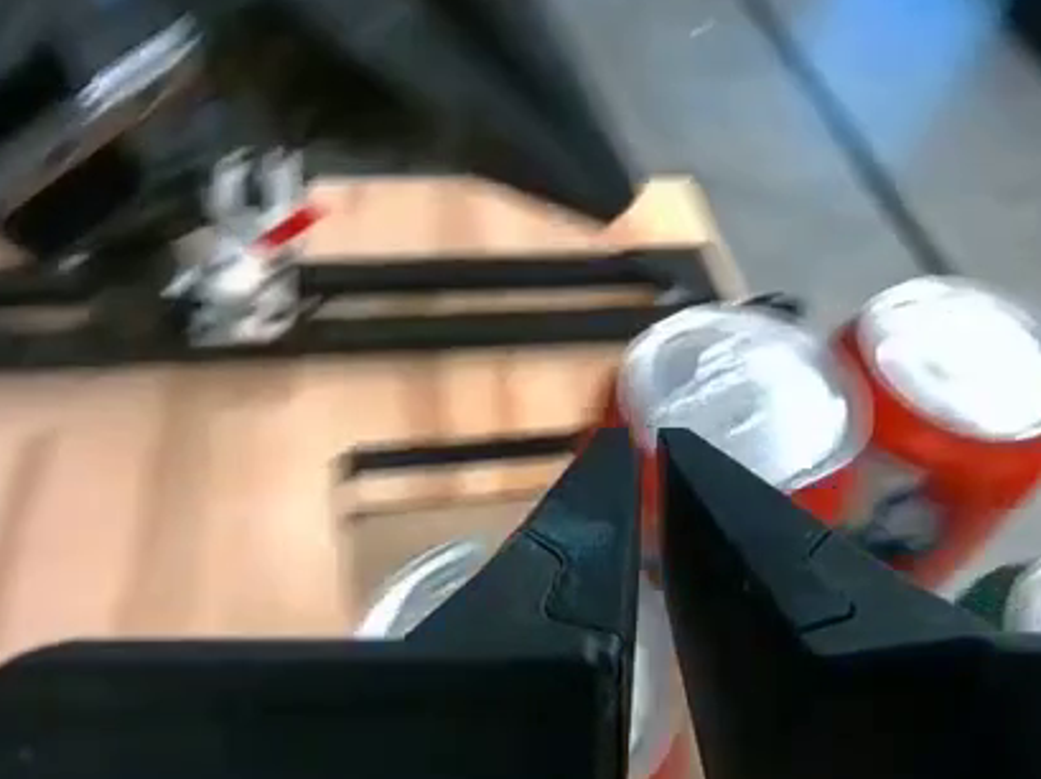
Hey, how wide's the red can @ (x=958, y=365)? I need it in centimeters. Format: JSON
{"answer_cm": 6}

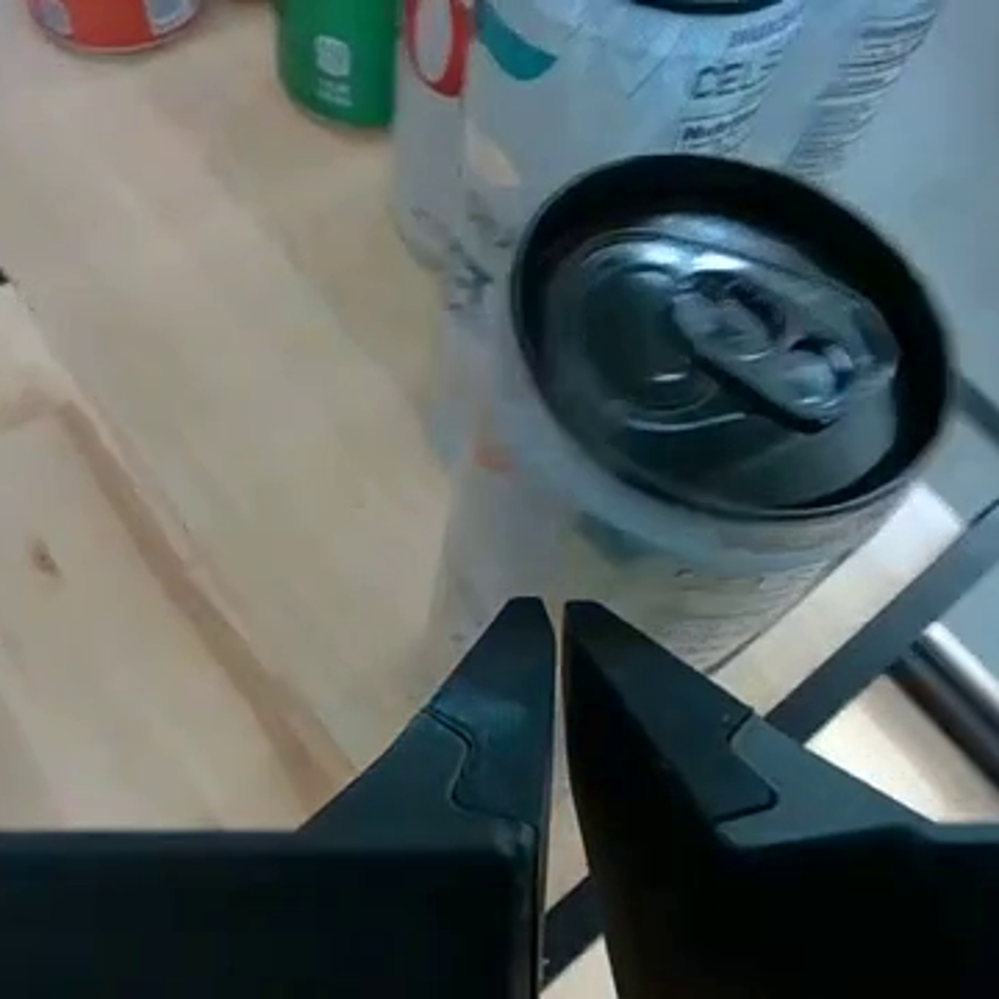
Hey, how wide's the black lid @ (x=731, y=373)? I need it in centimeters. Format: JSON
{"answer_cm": 5}

